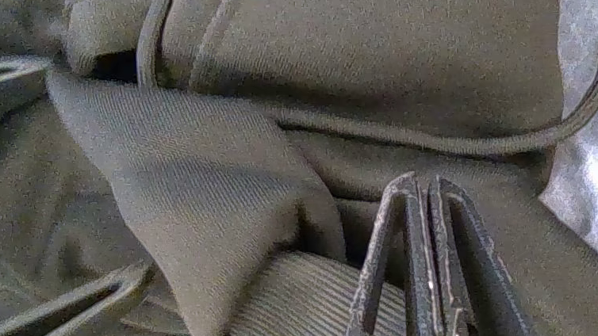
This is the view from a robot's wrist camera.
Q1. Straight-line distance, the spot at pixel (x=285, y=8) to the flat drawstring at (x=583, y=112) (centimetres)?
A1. Roughly 9.5 centimetres

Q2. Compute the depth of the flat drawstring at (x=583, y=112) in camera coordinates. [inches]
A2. Roughly 5.9 inches

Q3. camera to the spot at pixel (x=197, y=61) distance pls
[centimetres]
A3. Roughly 16.0 centimetres

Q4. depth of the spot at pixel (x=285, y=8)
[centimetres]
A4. Roughly 14.9 centimetres

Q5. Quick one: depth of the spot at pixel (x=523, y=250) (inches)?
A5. Roughly 5.3 inches

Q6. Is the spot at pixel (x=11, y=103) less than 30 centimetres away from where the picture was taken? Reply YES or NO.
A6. YES

